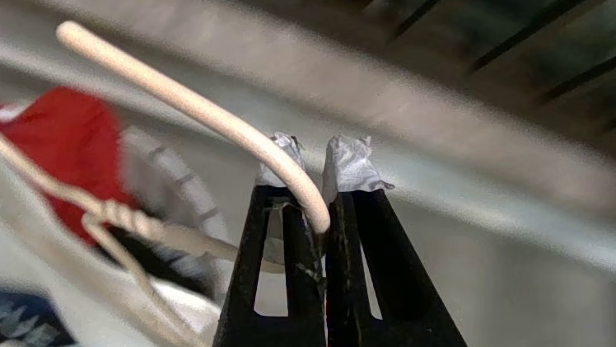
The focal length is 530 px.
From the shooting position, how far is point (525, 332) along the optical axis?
3.602ft

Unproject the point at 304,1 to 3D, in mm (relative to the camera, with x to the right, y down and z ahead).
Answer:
(-6, -214, 662)

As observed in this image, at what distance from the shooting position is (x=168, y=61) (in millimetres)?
651

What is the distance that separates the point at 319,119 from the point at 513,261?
62.8 centimetres

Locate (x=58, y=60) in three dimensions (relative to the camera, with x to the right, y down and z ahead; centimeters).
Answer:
(-35.3, -16.0, 72.6)

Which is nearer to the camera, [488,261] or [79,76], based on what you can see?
[79,76]

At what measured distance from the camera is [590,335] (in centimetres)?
117.2

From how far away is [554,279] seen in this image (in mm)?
1175

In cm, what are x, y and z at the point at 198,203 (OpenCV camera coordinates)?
(-10.9, 3.0, 51.7)

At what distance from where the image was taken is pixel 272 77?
67.5cm

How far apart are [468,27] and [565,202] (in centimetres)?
32.7

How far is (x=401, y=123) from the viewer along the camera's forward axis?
2.454ft

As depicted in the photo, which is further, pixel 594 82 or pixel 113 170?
pixel 594 82

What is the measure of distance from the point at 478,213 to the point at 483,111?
0.268 meters

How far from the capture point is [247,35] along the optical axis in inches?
26.62

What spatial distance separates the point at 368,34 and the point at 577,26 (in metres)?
0.255

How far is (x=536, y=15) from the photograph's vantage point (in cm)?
67.8

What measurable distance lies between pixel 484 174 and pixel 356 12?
31.0cm

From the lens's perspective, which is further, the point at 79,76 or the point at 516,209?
the point at 516,209

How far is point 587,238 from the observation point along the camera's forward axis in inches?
42.31

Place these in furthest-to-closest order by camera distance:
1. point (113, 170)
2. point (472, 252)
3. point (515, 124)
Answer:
point (472, 252) > point (515, 124) > point (113, 170)

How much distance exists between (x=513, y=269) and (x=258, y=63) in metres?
0.751

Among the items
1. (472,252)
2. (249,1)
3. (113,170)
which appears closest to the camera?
(113,170)
